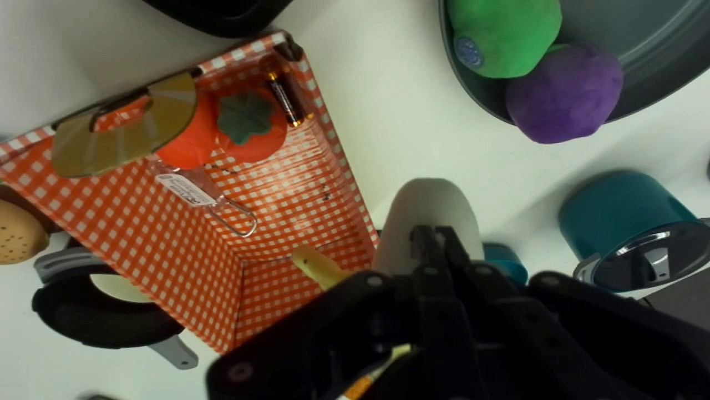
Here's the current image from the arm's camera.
| pixel of the red toy tomato | (252, 128) |
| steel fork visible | 0. |
| the point at (116, 379) depth (from camera) | 56.6 centimeters. |
| distance from camera to the point at (674, 253) | 38.2 centimeters. |
